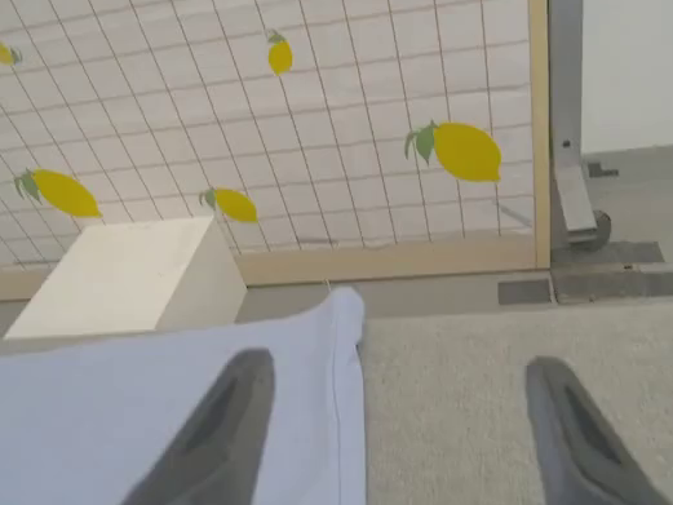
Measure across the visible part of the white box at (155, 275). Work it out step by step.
True span ≈ 26.9 cm
Edge pixels: (41, 285), (238, 269)
Span in pixels = sqrt((238 - 41)^2 + (285 - 269)^2) = 198 px
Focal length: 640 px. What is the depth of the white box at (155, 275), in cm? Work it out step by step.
Distance = focal length * true span / span in pixels = 640 * 26.9 / 198 = 86.9 cm
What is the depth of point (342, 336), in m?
0.365
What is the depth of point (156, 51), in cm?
74.9
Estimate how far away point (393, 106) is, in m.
0.757
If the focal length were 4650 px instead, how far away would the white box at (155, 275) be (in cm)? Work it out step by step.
Distance = focal length * true span / span in pixels = 4650 * 26.9 / 198 = 631.7 cm
